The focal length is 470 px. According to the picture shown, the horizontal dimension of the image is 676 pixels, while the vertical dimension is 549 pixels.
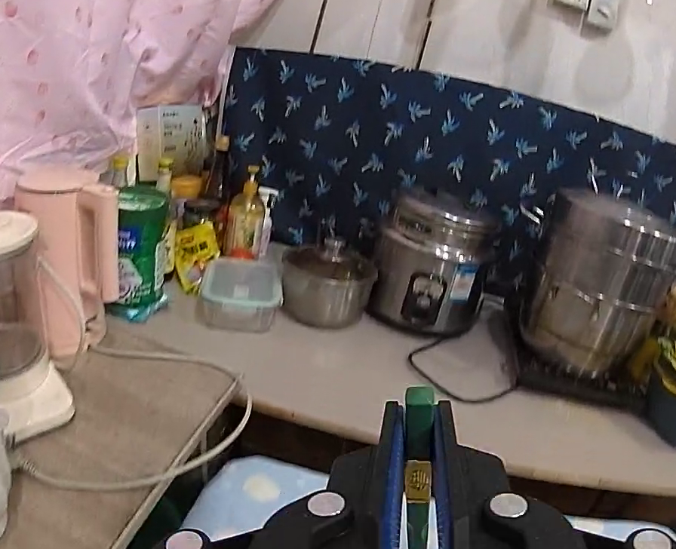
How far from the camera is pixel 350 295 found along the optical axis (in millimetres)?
875

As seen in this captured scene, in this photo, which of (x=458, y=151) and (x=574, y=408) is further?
(x=458, y=151)

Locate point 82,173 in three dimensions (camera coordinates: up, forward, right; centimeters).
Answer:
(14.5, 58.6, -37.3)

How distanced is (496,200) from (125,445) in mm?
931

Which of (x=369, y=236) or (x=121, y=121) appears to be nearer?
(x=121, y=121)

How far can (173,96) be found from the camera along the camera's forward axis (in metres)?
0.99

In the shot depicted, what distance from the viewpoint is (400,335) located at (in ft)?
2.99

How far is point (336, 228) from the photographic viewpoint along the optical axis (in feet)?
3.99

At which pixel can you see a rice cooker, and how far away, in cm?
[432, 280], 85.6 cm

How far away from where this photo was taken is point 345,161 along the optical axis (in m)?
1.13

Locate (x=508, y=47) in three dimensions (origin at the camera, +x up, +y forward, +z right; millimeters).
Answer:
(589, 1030, 414)

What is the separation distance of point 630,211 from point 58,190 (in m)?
0.88

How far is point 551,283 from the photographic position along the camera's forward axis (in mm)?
769

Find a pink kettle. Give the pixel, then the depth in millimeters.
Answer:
(70,249), 549 millimeters

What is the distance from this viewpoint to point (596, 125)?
3.056 ft

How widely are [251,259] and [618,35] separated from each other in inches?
42.95

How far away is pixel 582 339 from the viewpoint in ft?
2.42

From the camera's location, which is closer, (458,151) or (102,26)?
(102,26)

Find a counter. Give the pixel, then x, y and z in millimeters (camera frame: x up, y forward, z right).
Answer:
(342,363), at (-151, 786, 5)
